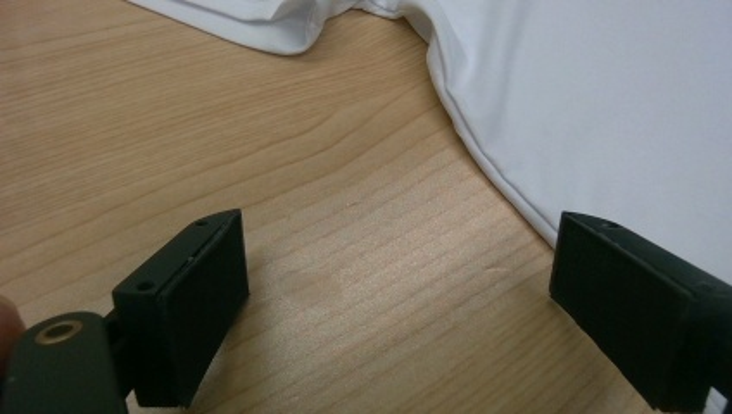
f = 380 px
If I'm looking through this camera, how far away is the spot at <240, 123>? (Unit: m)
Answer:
about 0.129 meters
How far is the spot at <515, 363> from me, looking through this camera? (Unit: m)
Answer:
about 0.094 meters
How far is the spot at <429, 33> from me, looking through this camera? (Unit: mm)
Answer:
about 147 millimeters
